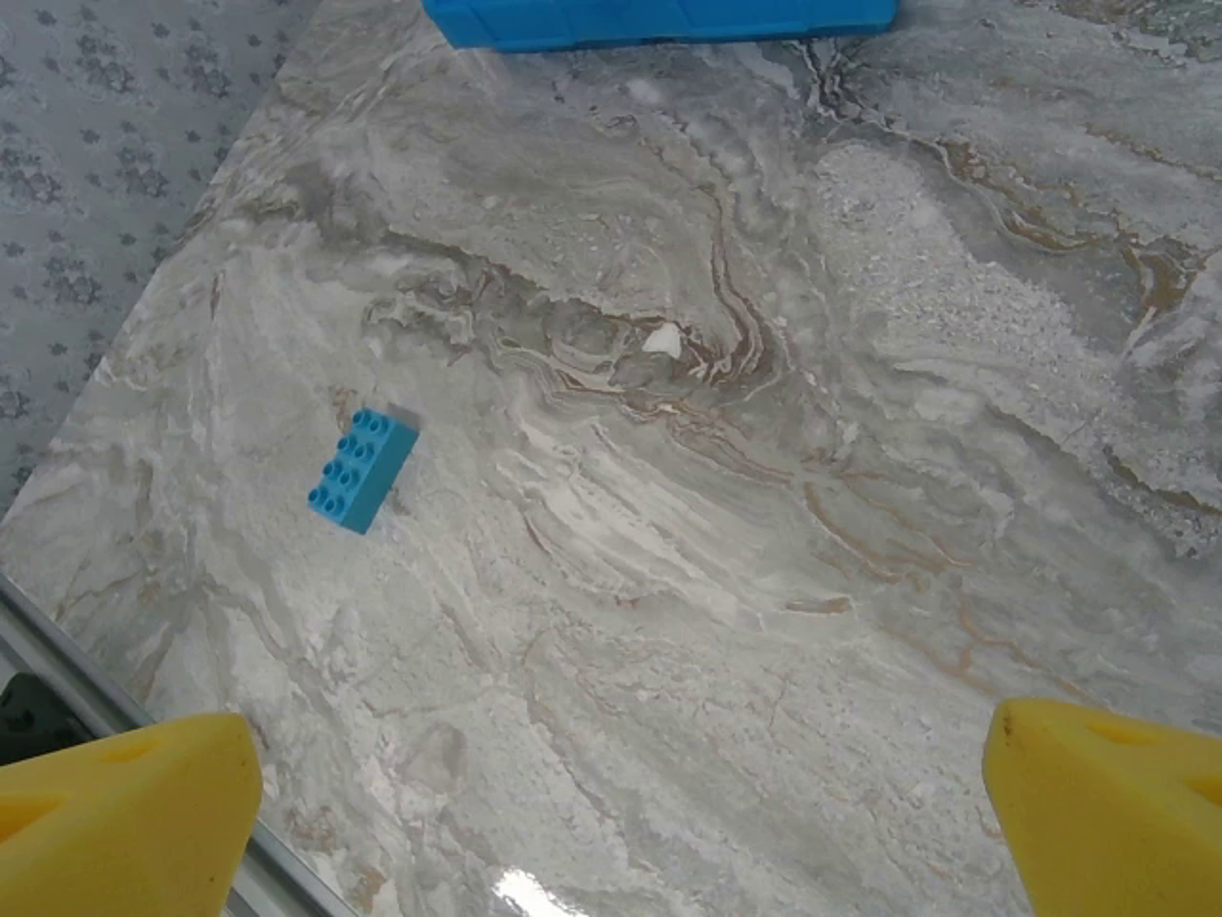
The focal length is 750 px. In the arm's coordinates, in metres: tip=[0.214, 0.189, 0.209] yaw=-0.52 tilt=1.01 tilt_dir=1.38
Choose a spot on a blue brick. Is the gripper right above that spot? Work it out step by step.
Blue brick: at (371, 453)
Going straight down, the gripper lands at: (887, 805)
Offset right in the picture ≈ -0.229 m
Offset up in the picture ≈ 0.179 m
Picture right, in the arm's axes = (cos(yaw), sin(yaw)) = (cos(-0.52), sin(-0.52)) = (0.868, -0.497)
Picture up, in the arm's axes = (-sin(yaw), cos(yaw)) = (0.497, 0.868)
Move = offset right × picture right + offset up × picture up = -0.229 × (0.868, -0.497) + 0.179 × (0.497, 0.868) = (-0.110, 0.269) m
Goal = tip + move = (0.214, 0.189) + (-0.110, 0.269) = (0.104, 0.458) m
Distance to move = √((-0.110)² + 0.269²) = 0.291 m
Lined up (within 0.02 m)? 0.291 ≥ 0.02, so no
